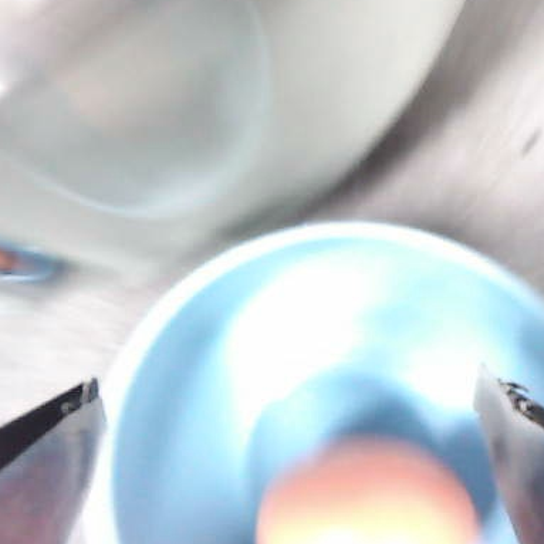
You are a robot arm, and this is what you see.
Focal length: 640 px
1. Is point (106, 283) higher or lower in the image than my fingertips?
higher
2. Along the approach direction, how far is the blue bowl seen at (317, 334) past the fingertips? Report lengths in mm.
49 mm
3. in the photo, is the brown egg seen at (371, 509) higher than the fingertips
no
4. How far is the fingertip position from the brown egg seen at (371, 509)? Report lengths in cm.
3.7 cm
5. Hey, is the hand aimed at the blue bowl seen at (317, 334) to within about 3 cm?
yes
